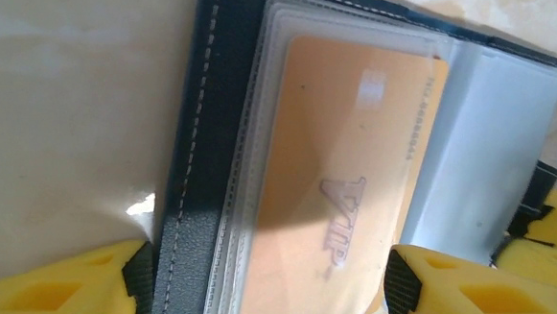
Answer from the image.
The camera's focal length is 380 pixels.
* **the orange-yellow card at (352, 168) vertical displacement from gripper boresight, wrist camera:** up 1.6 centimetres
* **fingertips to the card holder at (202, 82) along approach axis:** 0.8 centimetres
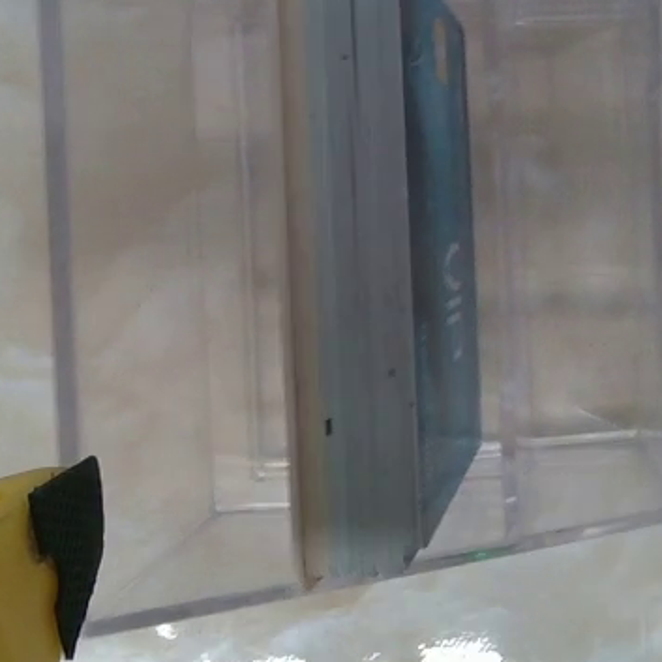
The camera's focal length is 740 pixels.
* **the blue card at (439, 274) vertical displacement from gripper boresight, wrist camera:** up 1.6 centimetres
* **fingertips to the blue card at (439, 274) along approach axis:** 3.0 centimetres
